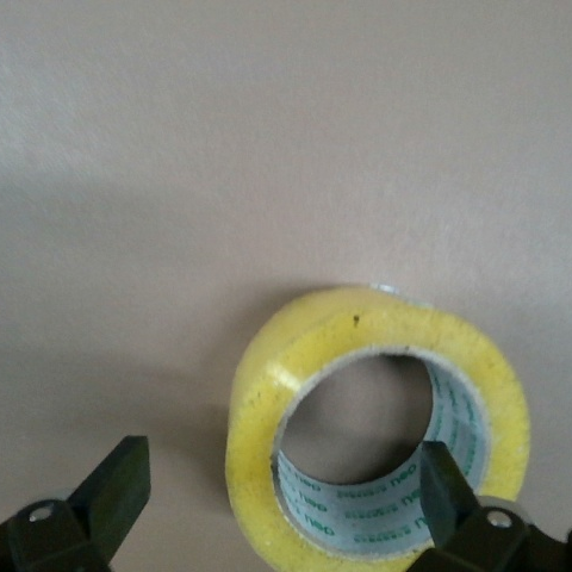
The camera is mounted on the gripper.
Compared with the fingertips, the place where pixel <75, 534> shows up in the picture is lower.
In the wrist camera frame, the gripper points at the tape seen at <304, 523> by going down.
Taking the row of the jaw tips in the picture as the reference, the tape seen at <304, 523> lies below it.
